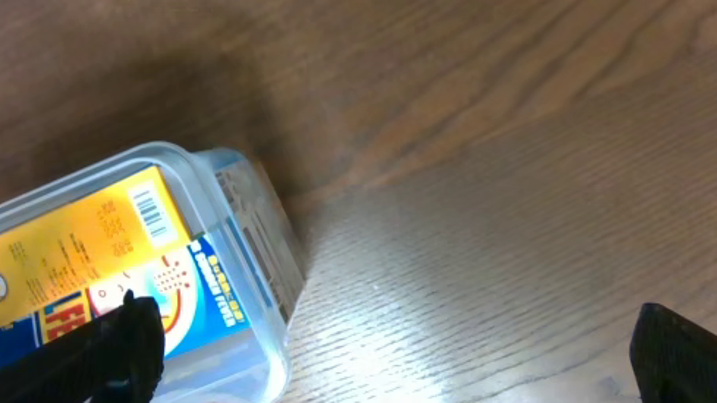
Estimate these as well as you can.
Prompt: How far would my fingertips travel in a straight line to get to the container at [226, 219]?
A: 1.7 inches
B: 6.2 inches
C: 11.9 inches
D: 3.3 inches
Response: B

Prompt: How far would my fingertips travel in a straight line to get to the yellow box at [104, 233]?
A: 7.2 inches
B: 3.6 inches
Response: A

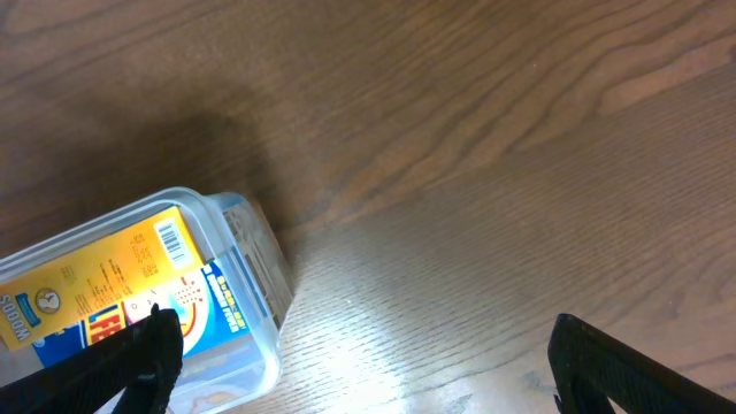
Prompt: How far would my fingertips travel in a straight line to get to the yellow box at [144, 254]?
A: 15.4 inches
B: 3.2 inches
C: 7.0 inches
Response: C

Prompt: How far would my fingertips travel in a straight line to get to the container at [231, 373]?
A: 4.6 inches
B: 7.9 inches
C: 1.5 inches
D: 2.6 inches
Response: B

